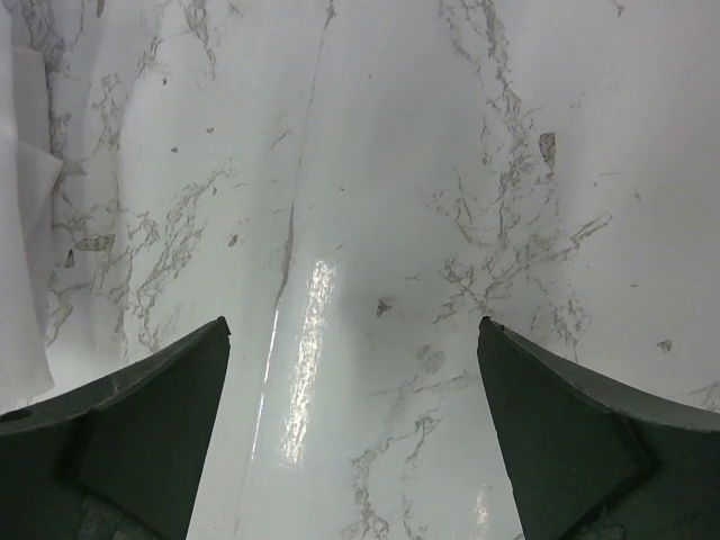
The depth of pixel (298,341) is 21.8cm.
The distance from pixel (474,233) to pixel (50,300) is 24.1cm.
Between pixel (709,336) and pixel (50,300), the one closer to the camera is pixel (709,336).
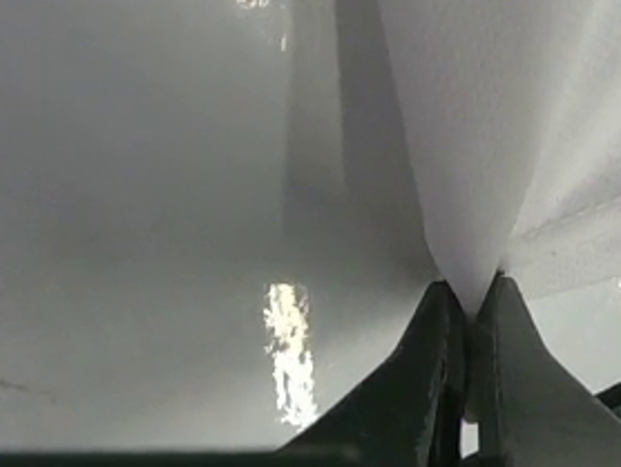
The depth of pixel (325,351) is 15.2cm.
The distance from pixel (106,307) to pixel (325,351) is 4.0cm.
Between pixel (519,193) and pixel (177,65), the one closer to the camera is pixel (177,65).
